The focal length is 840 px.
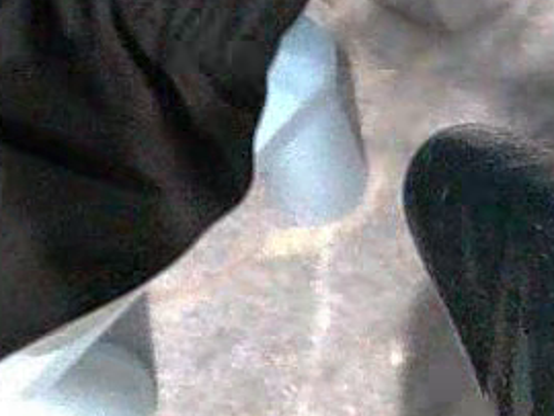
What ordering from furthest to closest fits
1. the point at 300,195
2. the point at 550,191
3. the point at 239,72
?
the point at 300,195
the point at 239,72
the point at 550,191

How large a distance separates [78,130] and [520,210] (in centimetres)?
8.6

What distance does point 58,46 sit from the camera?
145mm

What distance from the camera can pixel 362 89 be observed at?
0.765 metres

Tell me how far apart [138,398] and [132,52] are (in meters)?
0.555

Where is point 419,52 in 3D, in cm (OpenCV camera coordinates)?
(12.7, -14.2, 77.3)

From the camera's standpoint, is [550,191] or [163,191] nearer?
[550,191]

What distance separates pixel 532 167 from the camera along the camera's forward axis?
8.3cm

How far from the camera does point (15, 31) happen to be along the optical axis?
0.139 metres

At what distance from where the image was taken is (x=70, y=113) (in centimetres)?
14.3

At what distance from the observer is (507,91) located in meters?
0.764

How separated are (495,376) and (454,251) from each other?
0.045ft

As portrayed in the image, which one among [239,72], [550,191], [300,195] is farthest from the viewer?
[300,195]

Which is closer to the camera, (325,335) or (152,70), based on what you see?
(152,70)

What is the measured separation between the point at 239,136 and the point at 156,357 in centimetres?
58.6

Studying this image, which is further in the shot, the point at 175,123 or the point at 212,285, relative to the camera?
the point at 212,285

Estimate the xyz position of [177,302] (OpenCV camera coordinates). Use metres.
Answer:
(-0.086, 0.080, 0.718)

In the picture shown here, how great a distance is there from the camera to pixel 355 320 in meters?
0.714

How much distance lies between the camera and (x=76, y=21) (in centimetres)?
14.6

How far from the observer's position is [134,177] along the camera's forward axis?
0.146 m

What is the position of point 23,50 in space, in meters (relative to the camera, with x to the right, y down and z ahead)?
(-0.044, -0.027, 0.140)

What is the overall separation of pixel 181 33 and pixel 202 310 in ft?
1.931
